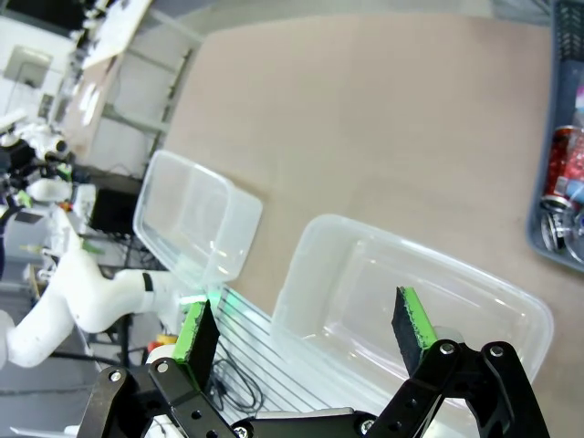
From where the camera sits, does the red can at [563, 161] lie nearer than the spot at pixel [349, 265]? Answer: yes
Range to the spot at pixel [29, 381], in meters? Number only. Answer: 2.397
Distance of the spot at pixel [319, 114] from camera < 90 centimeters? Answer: yes
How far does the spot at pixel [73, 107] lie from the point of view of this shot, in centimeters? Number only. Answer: 193.9
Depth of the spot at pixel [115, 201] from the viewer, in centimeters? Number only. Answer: 168.0
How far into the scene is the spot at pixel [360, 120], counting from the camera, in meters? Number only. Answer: 0.517
